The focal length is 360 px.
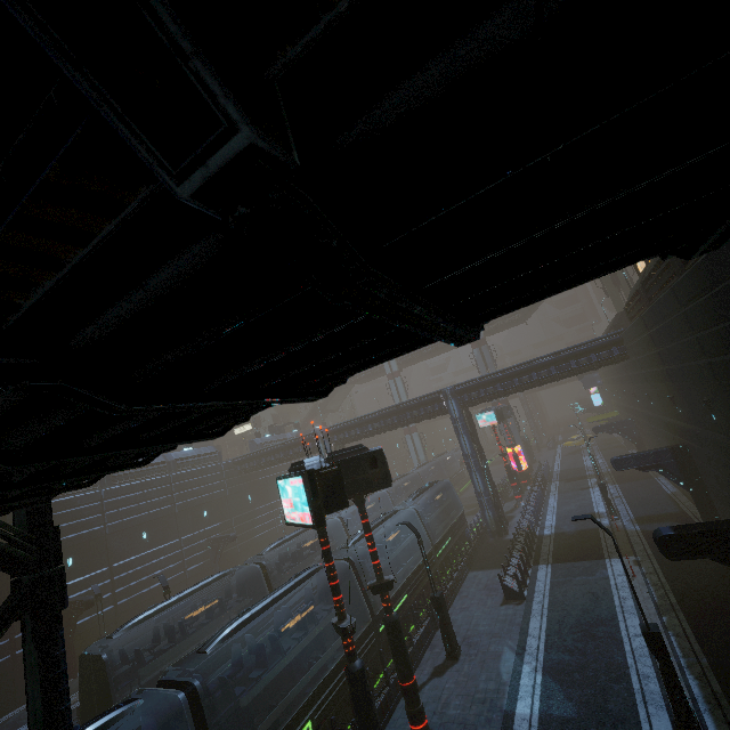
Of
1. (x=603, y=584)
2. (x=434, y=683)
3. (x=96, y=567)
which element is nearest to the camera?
(x=434, y=683)

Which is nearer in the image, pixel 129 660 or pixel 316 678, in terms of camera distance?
pixel 316 678

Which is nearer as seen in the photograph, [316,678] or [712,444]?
[316,678]

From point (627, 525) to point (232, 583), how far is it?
35.1 m

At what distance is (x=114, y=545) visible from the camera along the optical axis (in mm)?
29844

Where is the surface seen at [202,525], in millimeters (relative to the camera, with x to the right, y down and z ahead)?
(-16310, 16081, 36625)

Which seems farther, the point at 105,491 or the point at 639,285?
the point at 105,491

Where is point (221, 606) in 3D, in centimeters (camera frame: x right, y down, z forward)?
(-721, 1216, 1839)

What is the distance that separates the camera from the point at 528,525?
2506 cm

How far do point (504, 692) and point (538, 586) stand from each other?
768cm

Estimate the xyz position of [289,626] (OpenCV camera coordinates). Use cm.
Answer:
(-267, 920, 1283)

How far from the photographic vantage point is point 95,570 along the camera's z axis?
28.4m

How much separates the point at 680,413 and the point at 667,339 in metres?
6.24

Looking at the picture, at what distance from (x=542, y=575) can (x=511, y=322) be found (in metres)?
37.8

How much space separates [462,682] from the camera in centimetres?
1394

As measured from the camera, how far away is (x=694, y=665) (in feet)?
38.5

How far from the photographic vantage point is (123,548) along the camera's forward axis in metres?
30.3

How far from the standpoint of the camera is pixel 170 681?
414 inches

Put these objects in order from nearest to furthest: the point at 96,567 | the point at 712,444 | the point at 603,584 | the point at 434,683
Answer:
the point at 434,683 → the point at 712,444 → the point at 603,584 → the point at 96,567

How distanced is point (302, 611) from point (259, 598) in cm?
863

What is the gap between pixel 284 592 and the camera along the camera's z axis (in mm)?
14203

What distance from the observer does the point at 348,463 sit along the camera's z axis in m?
12.8

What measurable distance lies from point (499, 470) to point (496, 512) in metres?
37.8
